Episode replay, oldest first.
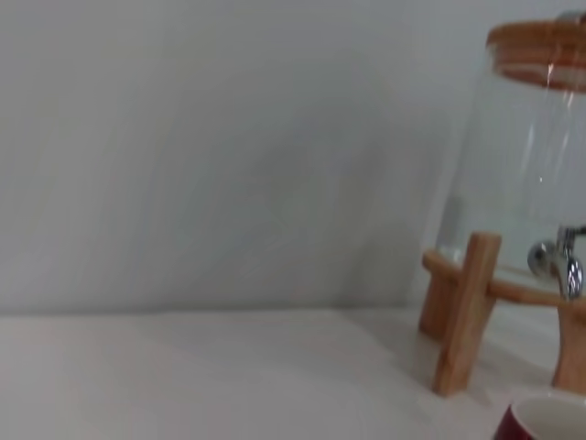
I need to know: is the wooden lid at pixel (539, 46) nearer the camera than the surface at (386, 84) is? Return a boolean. True
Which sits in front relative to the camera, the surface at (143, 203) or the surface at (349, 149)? The surface at (143, 203)
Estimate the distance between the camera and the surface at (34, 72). 16.4 inches
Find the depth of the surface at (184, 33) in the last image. 18.3 inches
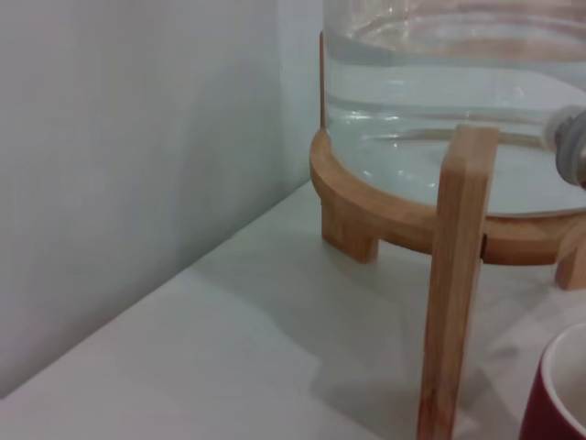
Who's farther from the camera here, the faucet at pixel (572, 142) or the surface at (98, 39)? The surface at (98, 39)
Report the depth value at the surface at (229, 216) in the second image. 15.4 inches
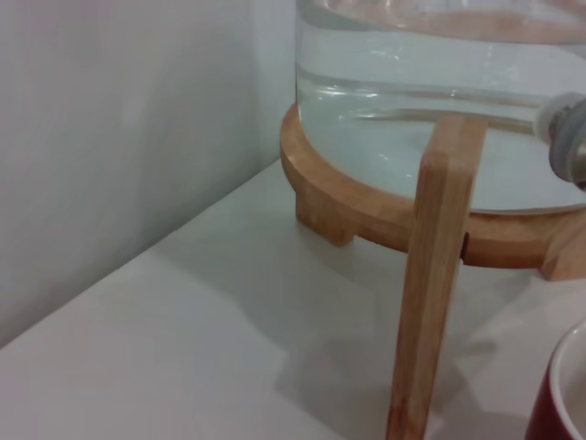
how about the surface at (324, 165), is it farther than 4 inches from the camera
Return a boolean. True
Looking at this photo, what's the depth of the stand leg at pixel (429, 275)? 6.4 inches
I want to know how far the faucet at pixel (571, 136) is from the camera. 6.6 inches
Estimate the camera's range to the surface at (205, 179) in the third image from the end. 20.1 inches
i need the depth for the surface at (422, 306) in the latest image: 6.7 inches
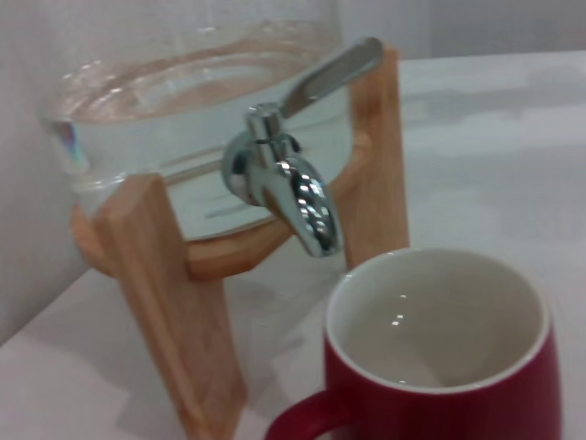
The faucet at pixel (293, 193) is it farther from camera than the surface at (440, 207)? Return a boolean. False
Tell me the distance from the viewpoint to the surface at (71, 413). 12.3 inches
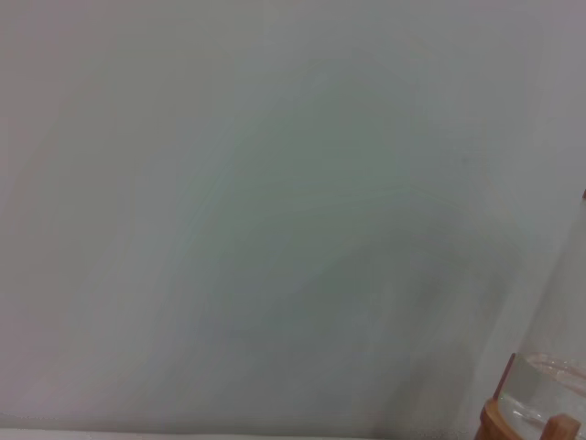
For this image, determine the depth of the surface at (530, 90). 20.9 inches
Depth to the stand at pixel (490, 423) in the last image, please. 18.6 inches
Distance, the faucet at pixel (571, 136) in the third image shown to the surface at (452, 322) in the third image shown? 5.6 inches
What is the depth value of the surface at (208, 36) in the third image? 12.5 inches
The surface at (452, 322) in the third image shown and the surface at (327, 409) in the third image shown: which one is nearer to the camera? The surface at (327, 409) in the third image shown
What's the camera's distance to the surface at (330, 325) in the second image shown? 12.2 inches
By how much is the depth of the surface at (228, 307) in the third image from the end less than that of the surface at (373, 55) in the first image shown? 10.7 inches
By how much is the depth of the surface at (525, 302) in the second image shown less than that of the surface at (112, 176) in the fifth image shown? 2.8 inches
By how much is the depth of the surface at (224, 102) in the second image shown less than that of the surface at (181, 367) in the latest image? 4.6 inches
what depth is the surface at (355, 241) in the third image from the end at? 13.4 inches
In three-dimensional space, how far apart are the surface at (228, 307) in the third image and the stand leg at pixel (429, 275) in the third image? 6.1 inches
